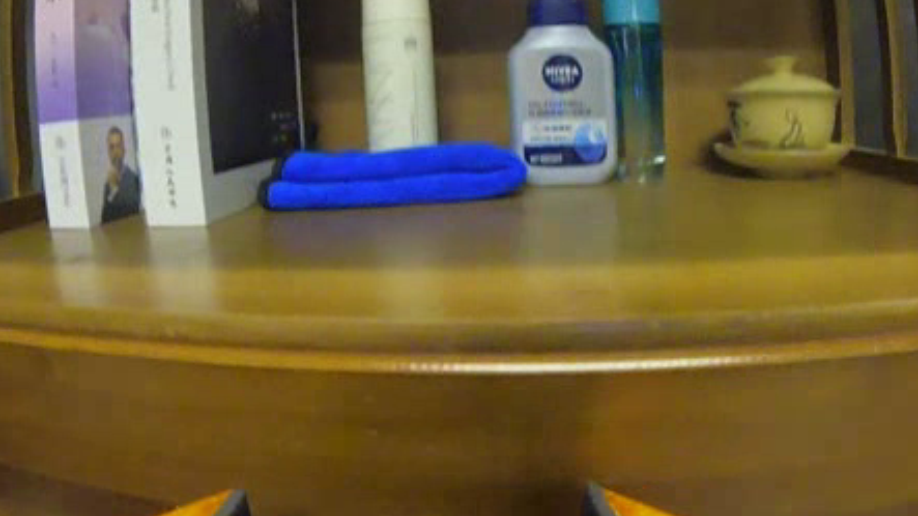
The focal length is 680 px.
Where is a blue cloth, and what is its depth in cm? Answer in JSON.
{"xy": [434, 173], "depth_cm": 34.3}
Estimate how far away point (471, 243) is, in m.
0.248
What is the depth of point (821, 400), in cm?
14.7
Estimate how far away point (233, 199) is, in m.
0.340
